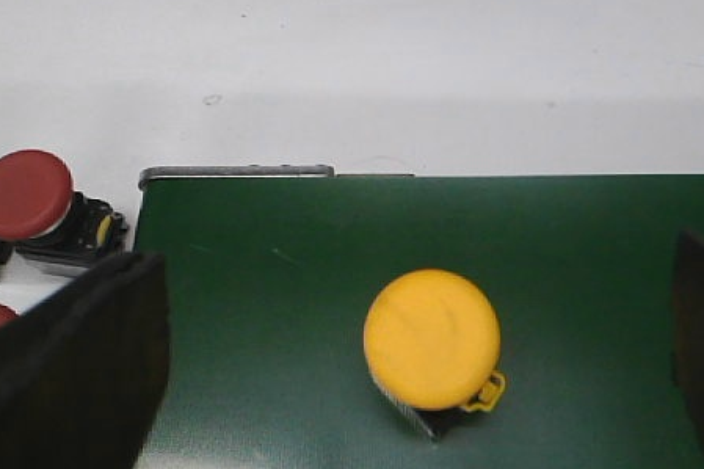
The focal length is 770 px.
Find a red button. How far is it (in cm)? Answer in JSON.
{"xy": [24, 195], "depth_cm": 30.1}
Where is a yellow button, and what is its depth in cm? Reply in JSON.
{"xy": [431, 331], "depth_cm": 24.0}
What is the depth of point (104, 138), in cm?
39.5
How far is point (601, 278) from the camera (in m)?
0.295
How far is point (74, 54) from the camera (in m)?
0.419
